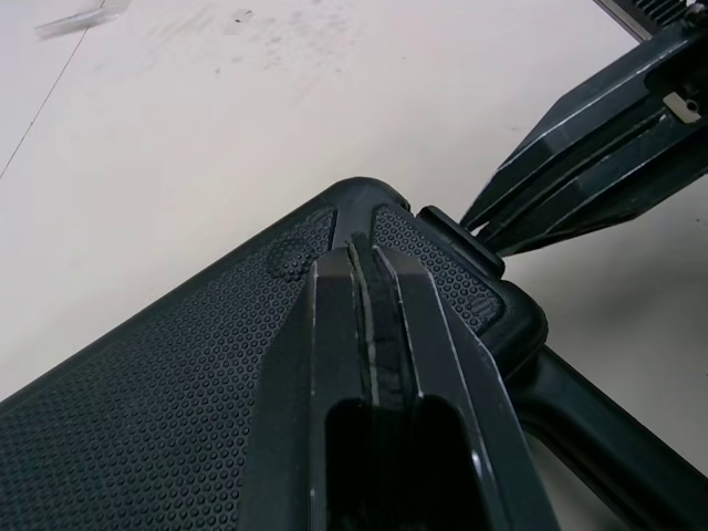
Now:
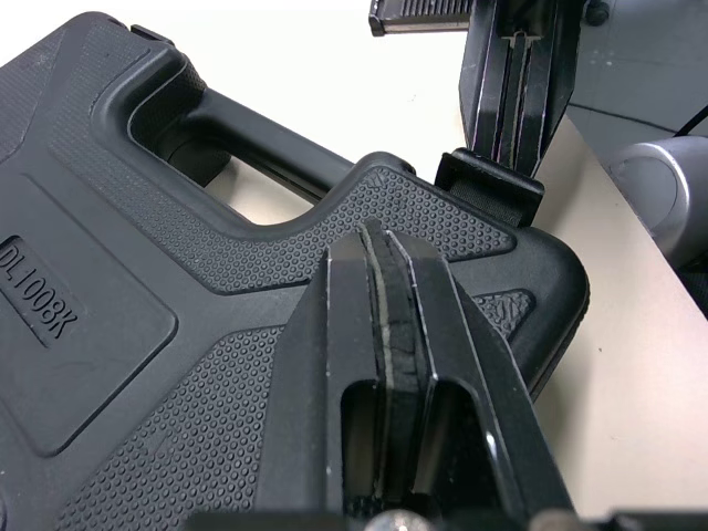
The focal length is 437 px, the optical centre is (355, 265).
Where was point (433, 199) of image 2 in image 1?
moved
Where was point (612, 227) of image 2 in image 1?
out of view
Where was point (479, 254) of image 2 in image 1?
moved
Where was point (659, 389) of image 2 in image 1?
out of view
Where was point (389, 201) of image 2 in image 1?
moved
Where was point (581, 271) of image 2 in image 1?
on the gripper
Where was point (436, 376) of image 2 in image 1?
on the gripper
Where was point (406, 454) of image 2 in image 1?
on the gripper
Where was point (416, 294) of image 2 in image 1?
on the gripper
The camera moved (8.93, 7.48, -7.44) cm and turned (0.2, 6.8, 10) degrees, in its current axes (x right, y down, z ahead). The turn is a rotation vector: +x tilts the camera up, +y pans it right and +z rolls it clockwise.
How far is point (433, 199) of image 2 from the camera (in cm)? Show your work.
In image 1: it moved, so can't triangulate
Depth by eye ≈ 11.8 cm
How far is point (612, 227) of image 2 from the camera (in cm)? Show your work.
In image 1: out of view, so can't triangulate
Depth by eye ≈ 16.5 cm
